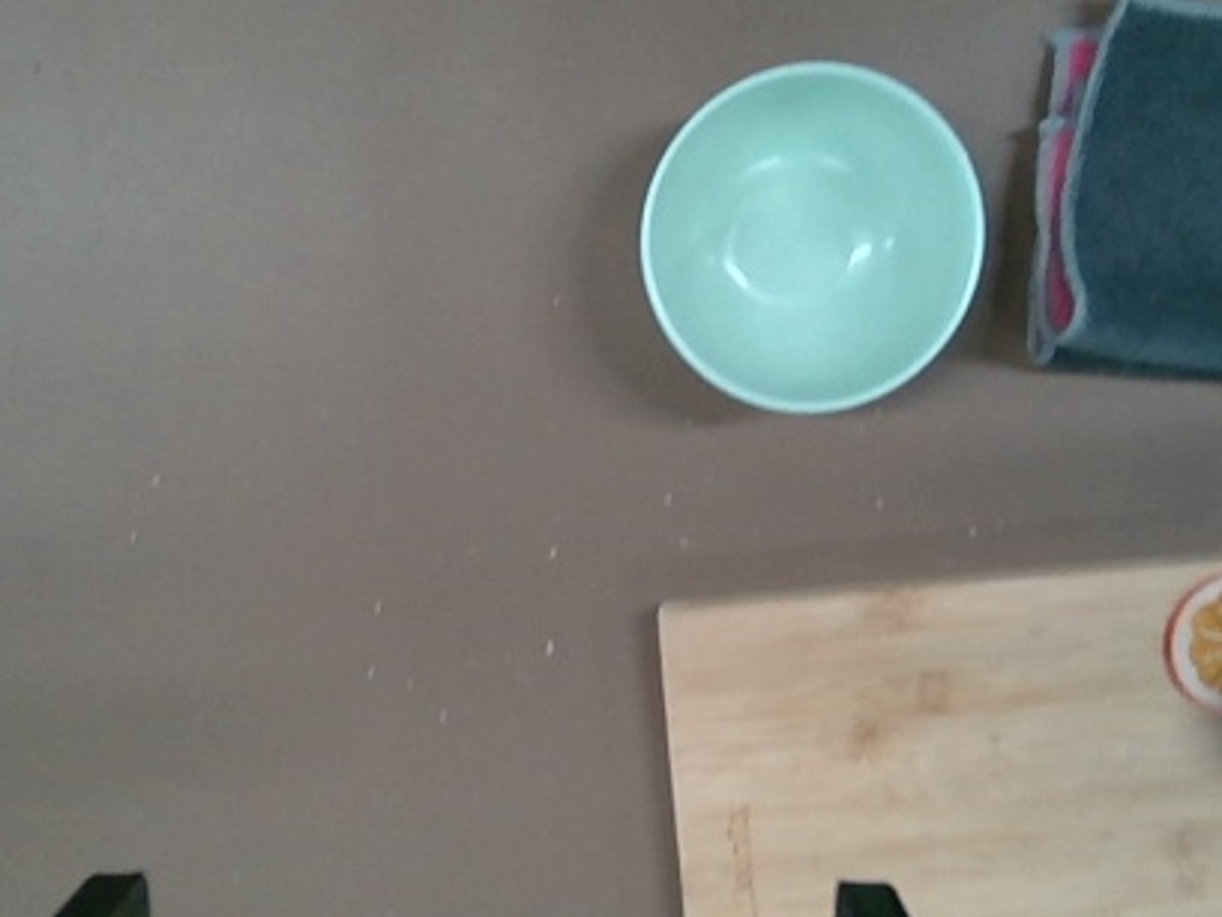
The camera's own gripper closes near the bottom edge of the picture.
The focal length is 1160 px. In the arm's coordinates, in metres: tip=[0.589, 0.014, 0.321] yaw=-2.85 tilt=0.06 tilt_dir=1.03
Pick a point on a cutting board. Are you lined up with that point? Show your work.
Cutting board: pixel (980, 744)
Where the gripper would land: (579, 511)
Offset right in the image ≈ 0.164 m
Offset up in the image ≈ -0.096 m
Image right, in the arm's axes = (cos(yaw), sin(yaw)) = (cos(-2.85), sin(-2.85)) = (-0.958, -0.287)
Image up, in the arm's axes = (-sin(yaw), cos(yaw)) = (0.287, -0.958)
Move = offset right × image right + offset up × image up = 0.164 × (-0.958, -0.287) + (-0.096) × (0.287, -0.958) = (-0.185, 0.045) m
Goal = tip + move = (0.589, 0.014) + (-0.185, 0.045) = (0.404, 0.059) m
Distance to move = √((-0.185)² + 0.045²) = 0.190 m
Lined up (within 0.02 m)? 0.190 ≥ 0.02, so no
